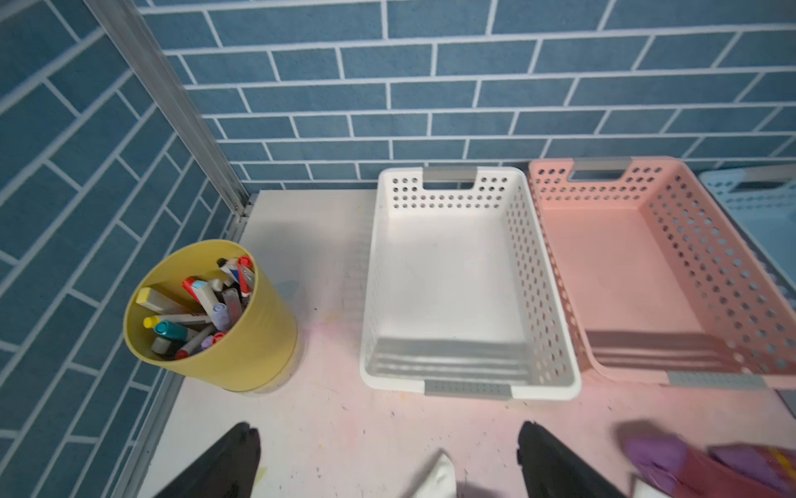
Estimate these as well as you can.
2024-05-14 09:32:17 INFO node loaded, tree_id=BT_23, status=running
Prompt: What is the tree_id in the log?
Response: BT_23

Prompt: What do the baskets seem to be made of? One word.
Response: Plastic

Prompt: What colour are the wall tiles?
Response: Greyish blue

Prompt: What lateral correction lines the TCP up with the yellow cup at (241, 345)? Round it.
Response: left 0.13 m

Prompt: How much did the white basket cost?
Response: Can't tell from the photo.

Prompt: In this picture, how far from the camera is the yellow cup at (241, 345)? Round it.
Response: 0.24 m

